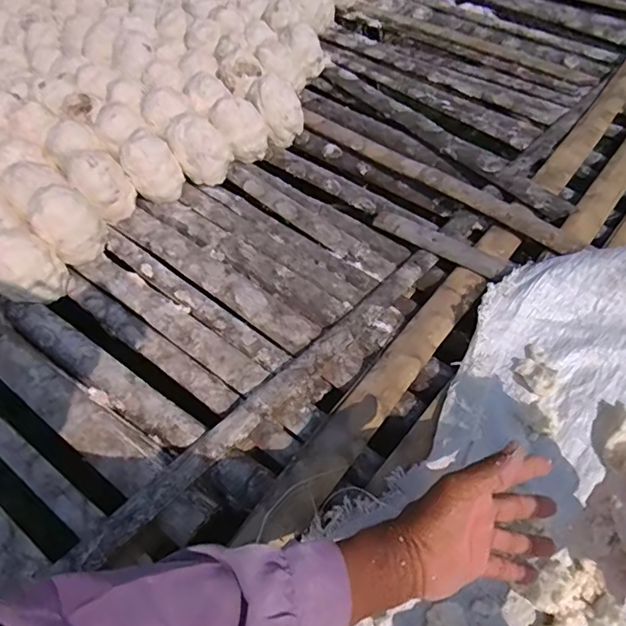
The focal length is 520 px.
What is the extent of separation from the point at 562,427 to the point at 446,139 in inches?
20.35

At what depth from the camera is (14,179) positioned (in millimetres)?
710

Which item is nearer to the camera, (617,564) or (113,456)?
(617,564)

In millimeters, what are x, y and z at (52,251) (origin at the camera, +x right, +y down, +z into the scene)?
(-343, -81, 684)

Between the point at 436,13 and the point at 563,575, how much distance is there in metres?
1.136

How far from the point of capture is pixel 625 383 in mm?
601

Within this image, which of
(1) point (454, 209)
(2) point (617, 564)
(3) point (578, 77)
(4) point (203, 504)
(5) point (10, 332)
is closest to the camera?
(2) point (617, 564)

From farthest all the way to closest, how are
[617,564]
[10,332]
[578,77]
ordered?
[578,77]
[10,332]
[617,564]

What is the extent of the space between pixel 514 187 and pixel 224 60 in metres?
0.537

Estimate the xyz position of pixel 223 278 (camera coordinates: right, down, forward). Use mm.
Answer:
(-127, -49, 737)

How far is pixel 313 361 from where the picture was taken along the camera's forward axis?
639 millimetres

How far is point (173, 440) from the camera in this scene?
0.584m

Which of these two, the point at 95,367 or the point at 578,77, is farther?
the point at 578,77

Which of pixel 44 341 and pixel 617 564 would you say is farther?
pixel 44 341

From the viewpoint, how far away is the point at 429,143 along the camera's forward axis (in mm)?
882

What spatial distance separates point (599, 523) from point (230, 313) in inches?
18.69

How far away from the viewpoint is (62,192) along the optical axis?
68.1 centimetres

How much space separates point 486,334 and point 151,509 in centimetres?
42.8

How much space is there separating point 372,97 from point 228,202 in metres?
0.362

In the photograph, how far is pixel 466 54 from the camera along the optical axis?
105.6 centimetres

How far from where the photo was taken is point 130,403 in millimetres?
612

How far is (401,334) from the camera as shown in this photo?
66.4 centimetres

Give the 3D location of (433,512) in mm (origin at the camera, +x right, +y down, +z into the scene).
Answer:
(88, 145, 377)
